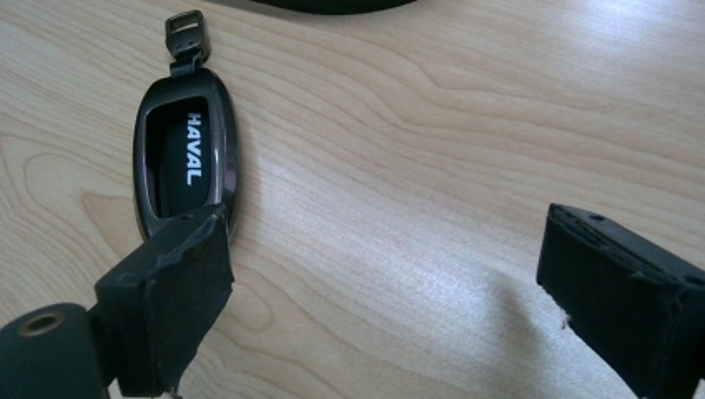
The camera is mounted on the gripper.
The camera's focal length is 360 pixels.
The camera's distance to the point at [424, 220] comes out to 12.9 centimeters.
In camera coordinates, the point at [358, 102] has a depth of 16.0 centimeters.
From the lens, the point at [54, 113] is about 17.9 centimeters away.
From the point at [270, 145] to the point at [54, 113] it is 11.9 centimeters.
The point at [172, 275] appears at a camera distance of 6.6 centimeters.
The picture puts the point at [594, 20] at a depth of 17.1 centimeters.
